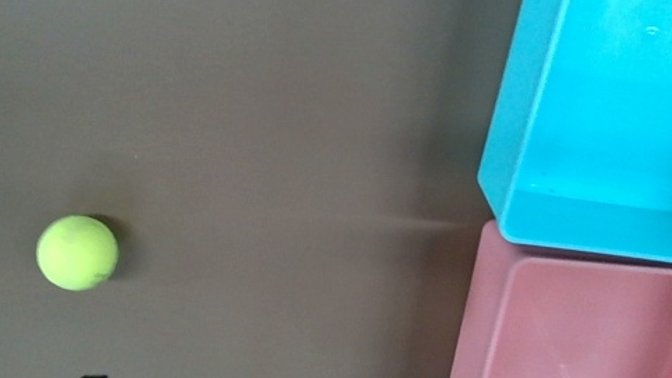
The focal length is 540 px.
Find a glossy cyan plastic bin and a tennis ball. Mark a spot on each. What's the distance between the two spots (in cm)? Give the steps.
Glossy cyan plastic bin: at (618, 148), depth ≈ 47.8 cm
Tennis ball: at (75, 248), depth ≈ 46.2 cm
Gap across the image ≈ 48.4 cm
Depth gap = 47.8 - 46.2 = 1.6 cm
Straight-line distance = √(gap across the image² + depth gap²) = √(48.4² + 1.6²) = 48.4 cm
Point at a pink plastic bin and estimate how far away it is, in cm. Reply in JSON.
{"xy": [608, 367], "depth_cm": 55.6}
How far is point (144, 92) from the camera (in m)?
0.465
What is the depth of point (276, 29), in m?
0.445
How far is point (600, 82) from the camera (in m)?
0.458
